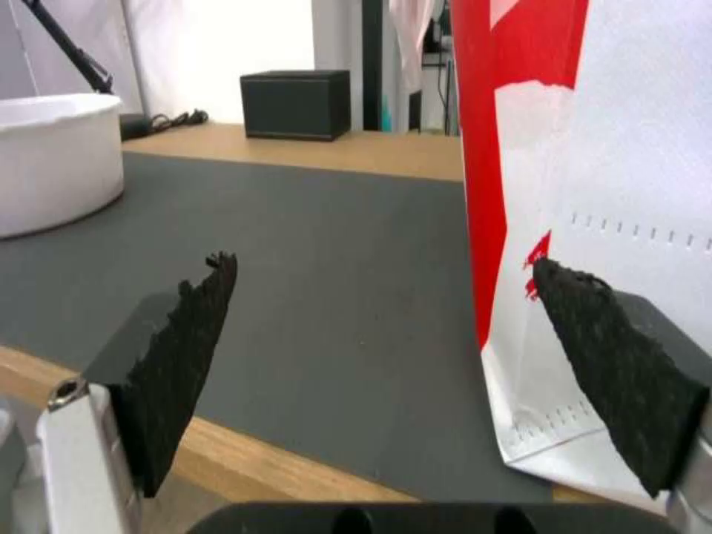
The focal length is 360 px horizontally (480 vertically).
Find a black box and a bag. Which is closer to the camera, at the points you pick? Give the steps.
Black box: pixel (288, 104), depth ≈ 73.2 cm
Bag: pixel (587, 93), depth ≈ 13.6 cm
Compare the depths: 13.6 < 73.2
Closer: bag
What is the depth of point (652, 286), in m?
0.143
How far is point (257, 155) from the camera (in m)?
0.673
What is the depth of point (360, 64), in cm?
102.5
